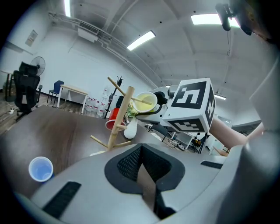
> If I drew a straight line from the point at (172, 133) to the tree at (120, 118), how long would it be?
A) 2.6 m
B) 4.2 m
B)
> Estimate the camera's range to the tree at (120, 118).
A) 0.2 m
B) 0.1 m
A)
> What's the camera-distance offset of the point at (172, 133) beyond the point at (182, 110)?
A) 2.2 m
B) 3.6 m
B)
> What's the 3D distance the point at (160, 76) to the point at (182, 110)?
A) 2.4 m
B) 5.2 m
C) 10.9 m
B)
> Estimate the camera's range to the point at (124, 63).
A) 5.1 m
B) 3.0 m
B)
> Estimate the distance from the camera to the point at (109, 131).
A) 0.5 m
B) 1.0 m
C) 0.3 m
A)
> Please tell me the depth of the point at (168, 108) as seen from the camera.
A) 0.2 m
B) 0.1 m
B)
